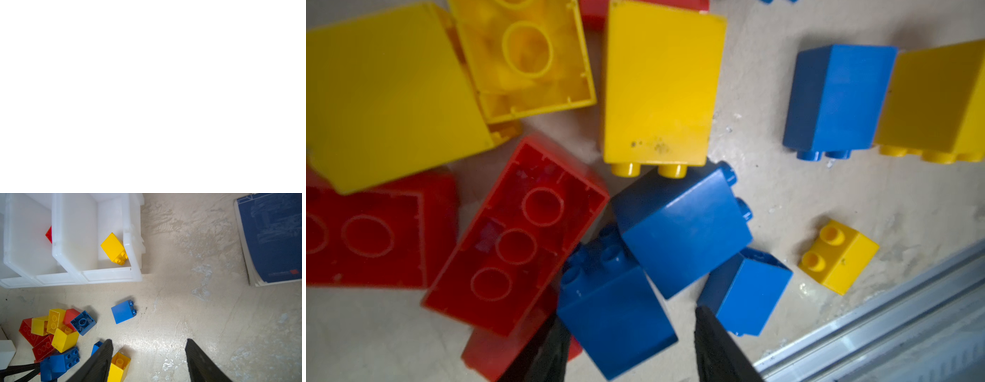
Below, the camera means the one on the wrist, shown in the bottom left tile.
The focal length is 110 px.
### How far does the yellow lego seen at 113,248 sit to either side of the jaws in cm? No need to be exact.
left: 6 centimeters

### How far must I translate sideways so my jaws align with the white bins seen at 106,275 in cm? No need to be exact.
left: 7 centimeters

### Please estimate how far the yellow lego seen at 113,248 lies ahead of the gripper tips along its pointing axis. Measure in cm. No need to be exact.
about 13 centimeters

